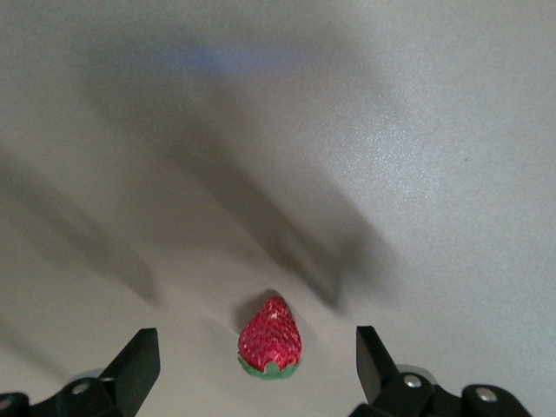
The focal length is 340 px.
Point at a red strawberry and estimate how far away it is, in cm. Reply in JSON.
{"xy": [269, 343], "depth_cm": 15.6}
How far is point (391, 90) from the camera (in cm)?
12.9
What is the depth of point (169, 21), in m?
0.124
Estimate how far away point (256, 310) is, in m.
0.170
